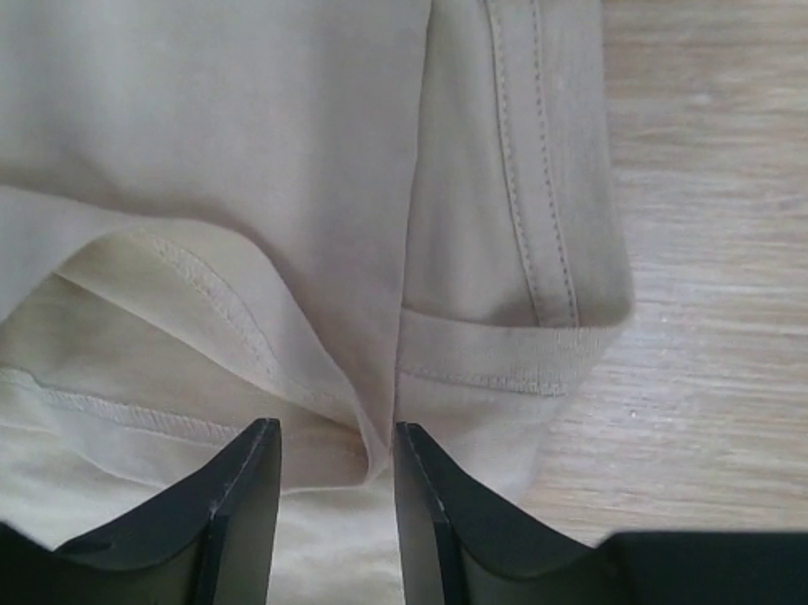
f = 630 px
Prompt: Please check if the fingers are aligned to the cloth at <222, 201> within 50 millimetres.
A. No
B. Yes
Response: B. Yes

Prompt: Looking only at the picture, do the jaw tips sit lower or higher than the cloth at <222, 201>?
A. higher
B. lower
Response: B. lower

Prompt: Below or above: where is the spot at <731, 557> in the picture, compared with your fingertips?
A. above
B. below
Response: B. below

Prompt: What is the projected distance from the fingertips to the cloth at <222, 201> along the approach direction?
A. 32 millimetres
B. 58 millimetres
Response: B. 58 millimetres

